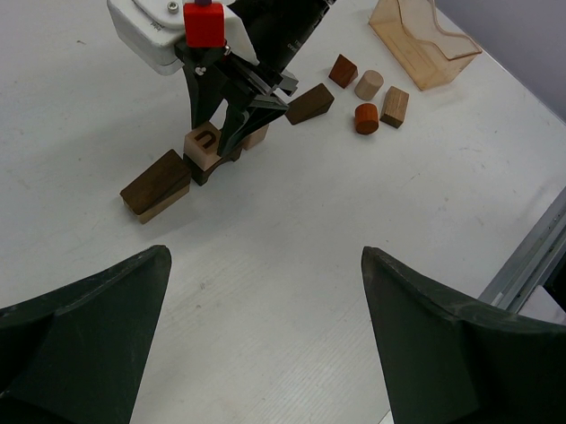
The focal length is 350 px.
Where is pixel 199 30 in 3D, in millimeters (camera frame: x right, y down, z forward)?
(-41, -90, 172)

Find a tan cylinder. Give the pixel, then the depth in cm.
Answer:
(368, 84), 48.2 cm

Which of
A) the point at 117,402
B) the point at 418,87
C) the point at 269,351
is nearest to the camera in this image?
the point at 117,402

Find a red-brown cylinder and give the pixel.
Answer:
[365, 119]

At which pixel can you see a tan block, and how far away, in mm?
[394, 107], 491 mm

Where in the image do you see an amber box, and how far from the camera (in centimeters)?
(423, 46), 51.2 centimeters

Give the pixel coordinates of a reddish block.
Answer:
(343, 70)

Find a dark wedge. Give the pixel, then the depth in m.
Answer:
[310,104], 0.451 m

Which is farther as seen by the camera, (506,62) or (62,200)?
(506,62)

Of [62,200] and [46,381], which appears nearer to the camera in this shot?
[46,381]

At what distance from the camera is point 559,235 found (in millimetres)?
492

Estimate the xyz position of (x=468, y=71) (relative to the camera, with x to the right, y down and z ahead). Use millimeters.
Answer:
(317, -240, 603)

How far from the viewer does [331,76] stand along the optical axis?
1.641 ft

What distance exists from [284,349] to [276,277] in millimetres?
69

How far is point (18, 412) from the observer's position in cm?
6.8

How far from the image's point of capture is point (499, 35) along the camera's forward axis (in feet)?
2.197

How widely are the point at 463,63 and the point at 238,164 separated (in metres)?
0.375

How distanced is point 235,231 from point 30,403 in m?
0.299

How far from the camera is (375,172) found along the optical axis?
0.452 meters

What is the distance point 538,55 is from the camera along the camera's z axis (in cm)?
64.3

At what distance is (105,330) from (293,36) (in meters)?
0.231

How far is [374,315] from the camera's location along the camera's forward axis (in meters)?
0.130

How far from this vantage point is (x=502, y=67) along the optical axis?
25.04 inches
